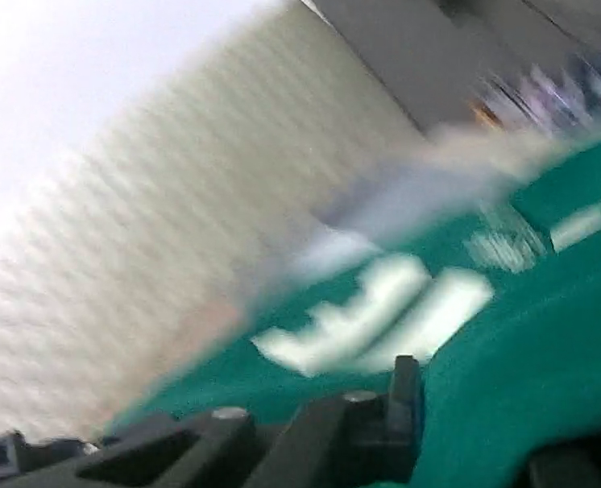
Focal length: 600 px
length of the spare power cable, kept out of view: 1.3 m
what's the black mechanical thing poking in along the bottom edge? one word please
gripper

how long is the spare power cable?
1.3 m

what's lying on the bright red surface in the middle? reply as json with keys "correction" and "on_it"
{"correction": "the surface is green, not red", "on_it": "whitish pieces, too blurry to identify"}

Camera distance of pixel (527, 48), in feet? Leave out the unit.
4.6

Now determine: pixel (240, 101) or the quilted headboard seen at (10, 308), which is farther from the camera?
pixel (240, 101)

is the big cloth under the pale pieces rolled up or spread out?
spread out

